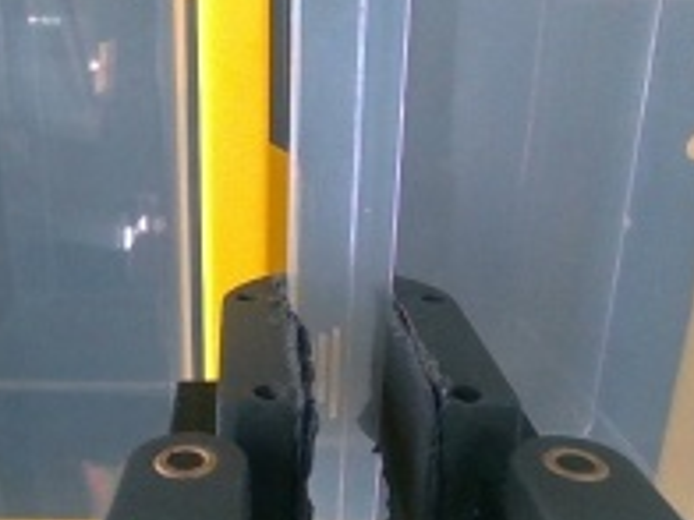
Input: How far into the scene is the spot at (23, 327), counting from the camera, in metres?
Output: Approximately 0.150 m.
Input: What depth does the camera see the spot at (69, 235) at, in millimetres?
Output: The spot at (69, 235) sits about 145 mm away.
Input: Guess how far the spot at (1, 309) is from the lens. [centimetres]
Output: It's about 14.8 cm away.
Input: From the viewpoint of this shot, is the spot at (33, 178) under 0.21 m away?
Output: yes
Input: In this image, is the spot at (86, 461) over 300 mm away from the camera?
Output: no
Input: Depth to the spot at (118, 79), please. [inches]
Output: The camera is 5.4 in from the spot at (118, 79).
